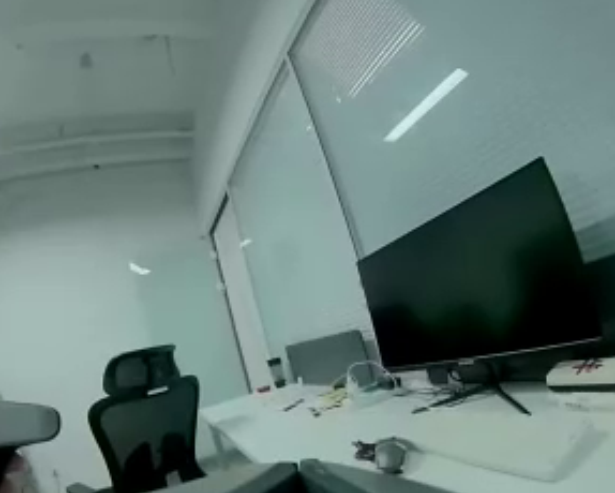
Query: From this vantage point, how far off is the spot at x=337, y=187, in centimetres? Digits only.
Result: 136.2
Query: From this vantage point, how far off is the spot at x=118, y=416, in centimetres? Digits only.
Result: 96.5
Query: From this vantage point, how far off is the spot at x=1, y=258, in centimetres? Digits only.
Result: 255.3
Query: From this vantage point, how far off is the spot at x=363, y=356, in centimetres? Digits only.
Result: 123.7
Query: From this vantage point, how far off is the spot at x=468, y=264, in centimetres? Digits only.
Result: 69.1
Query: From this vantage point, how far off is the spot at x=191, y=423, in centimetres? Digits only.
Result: 126.2
